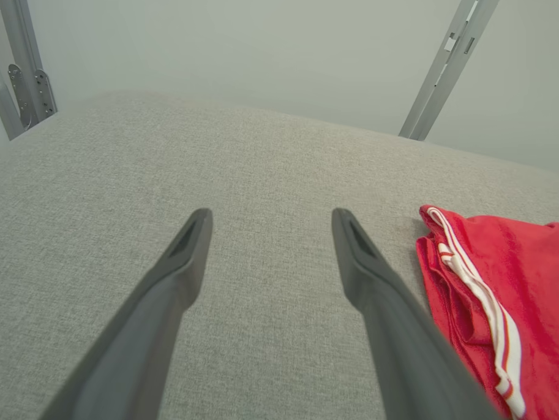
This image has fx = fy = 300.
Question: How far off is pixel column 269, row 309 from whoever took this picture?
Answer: 206 millimeters.

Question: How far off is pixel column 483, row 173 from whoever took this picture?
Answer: 421 millimeters.

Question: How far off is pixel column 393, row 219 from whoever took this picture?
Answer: 295 millimeters.

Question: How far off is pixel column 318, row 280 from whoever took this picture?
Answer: 229 millimeters.

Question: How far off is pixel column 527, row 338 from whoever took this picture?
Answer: 206 millimeters.

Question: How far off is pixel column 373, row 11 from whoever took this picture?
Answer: 633 millimeters.

